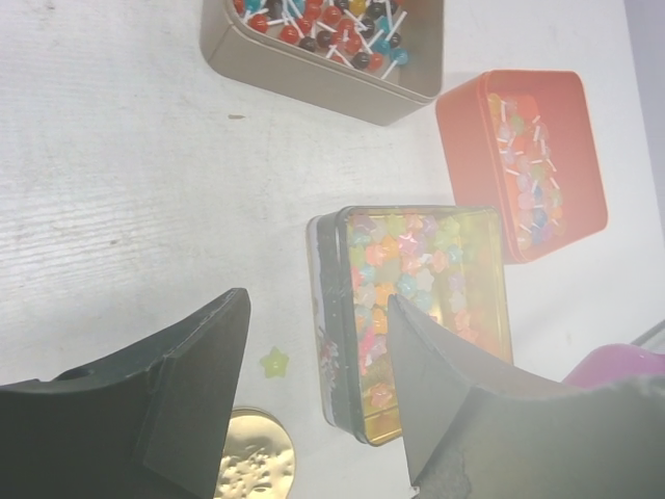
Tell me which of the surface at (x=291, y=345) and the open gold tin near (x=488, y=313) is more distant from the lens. It's the open gold tin near (x=488, y=313).
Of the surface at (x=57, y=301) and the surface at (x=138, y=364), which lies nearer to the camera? Pretty sure it's the surface at (x=138, y=364).
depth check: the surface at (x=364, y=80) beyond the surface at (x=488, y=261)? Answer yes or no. no
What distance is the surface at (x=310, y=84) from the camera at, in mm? I'd say 306 mm.
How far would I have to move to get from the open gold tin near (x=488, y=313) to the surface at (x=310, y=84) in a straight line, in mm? That's roughly 260 mm.
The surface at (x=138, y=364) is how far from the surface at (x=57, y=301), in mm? Straight line: 196 mm.
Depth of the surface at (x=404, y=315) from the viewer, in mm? It's 117 mm away.
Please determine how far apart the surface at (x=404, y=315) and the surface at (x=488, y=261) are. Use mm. Just about 294 mm.
